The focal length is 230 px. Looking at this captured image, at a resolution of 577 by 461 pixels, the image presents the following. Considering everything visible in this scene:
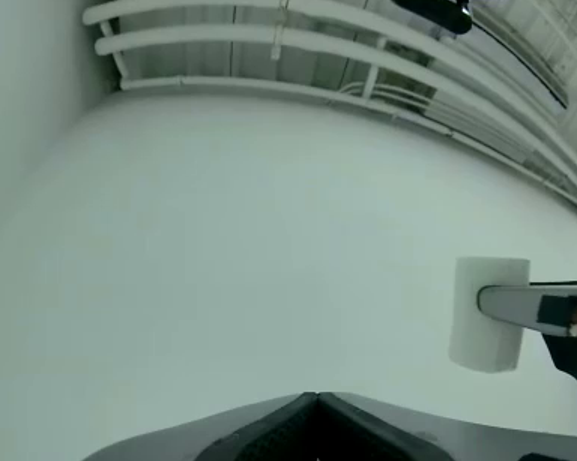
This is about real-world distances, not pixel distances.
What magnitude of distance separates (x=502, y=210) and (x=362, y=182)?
96.4 cm

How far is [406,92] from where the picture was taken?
3.834 ft

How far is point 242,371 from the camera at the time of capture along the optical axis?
501 millimetres

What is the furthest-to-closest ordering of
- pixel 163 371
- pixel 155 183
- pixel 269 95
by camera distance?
pixel 269 95 > pixel 155 183 > pixel 163 371

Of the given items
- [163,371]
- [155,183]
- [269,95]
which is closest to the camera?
[163,371]

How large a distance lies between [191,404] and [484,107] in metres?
2.02

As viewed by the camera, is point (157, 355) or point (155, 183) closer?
point (157, 355)

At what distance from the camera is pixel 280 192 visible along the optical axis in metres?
0.79

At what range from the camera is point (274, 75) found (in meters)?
1.35

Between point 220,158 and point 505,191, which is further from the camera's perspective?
point 505,191

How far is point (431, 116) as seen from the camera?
1.27 m

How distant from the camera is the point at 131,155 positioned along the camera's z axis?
2.666 feet

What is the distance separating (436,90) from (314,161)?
3.152 ft

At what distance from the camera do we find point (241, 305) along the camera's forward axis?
0.57m

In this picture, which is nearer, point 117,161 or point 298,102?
point 117,161

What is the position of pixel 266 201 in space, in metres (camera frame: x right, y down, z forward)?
(-0.071, -0.094, 0.759)

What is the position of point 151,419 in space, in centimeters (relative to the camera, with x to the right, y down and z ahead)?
(-38.5, 47.5, 42.3)

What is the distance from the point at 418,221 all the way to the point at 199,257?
31.32 inches

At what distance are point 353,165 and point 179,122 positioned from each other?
0.76 m

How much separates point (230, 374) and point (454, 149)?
5.556 ft

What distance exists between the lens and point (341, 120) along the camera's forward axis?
44.19 inches

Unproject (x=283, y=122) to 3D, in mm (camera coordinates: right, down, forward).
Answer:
(-28, -491, 1024)

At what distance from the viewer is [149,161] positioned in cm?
80.1
